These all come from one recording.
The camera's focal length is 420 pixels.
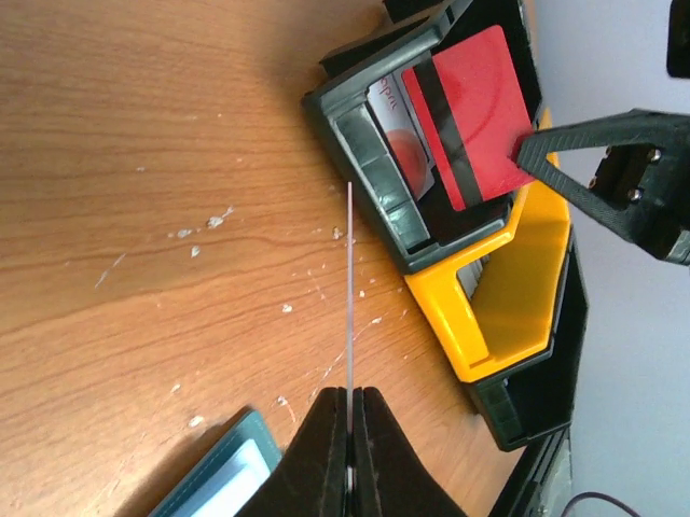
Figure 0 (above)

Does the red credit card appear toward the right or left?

right

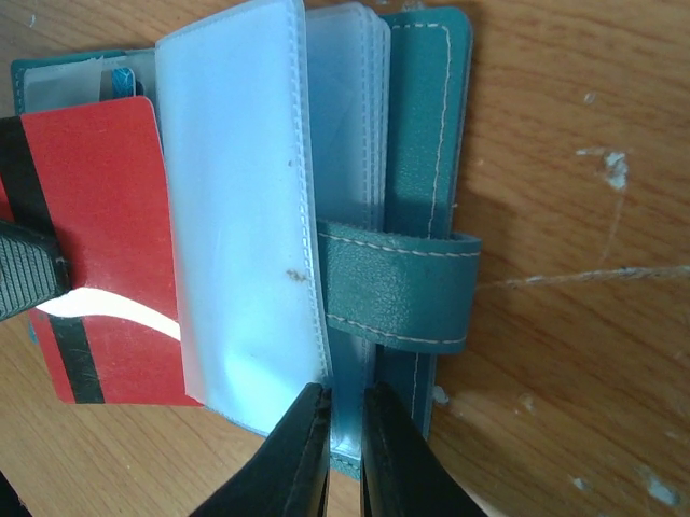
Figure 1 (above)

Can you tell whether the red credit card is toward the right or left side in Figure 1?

left

